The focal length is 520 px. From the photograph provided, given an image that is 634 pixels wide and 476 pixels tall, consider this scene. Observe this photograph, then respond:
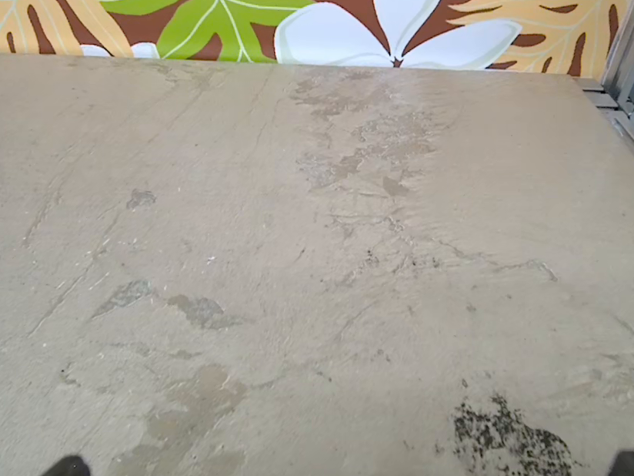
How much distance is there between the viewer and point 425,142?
36.6cm

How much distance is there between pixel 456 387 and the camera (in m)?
0.232

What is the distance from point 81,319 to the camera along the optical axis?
0.255 metres

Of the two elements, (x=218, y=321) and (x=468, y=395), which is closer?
(x=468, y=395)

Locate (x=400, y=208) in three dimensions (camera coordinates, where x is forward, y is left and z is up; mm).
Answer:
(314, -52, 18)

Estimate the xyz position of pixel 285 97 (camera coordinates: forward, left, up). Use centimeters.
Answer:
(40.5, 2.4, 10.5)

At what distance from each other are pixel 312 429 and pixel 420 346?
6.2cm

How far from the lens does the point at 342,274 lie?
0.276m

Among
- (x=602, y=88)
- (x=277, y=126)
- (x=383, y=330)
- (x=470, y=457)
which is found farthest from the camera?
(x=602, y=88)

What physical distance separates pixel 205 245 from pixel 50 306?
0.254 ft

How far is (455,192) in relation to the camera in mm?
327

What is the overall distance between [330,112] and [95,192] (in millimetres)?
173

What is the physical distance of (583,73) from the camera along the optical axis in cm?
48.7

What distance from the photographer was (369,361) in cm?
24.1

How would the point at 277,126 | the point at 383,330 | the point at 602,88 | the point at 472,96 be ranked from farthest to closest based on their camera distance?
the point at 602,88 → the point at 472,96 → the point at 277,126 → the point at 383,330

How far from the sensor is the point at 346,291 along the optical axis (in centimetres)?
26.8

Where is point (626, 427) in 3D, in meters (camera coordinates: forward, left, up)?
(0.220, -0.132, -0.074)

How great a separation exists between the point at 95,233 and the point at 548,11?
41.4 cm

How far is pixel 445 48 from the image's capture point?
0.473 meters

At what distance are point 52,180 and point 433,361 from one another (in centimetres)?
24.5

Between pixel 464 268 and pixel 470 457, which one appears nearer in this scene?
pixel 470 457

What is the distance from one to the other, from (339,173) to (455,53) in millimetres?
220

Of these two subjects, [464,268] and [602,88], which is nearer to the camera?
[464,268]
